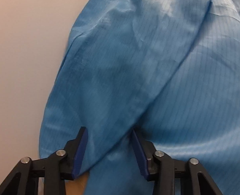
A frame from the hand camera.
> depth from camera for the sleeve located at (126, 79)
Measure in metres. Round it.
Roughly 0.11 m.
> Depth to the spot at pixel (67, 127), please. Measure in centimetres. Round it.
13 cm from the camera.
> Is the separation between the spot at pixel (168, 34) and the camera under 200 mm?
Yes.
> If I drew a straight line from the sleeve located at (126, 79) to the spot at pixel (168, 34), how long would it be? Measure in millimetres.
Roughly 57 mm.
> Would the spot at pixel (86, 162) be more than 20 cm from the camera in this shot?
No.
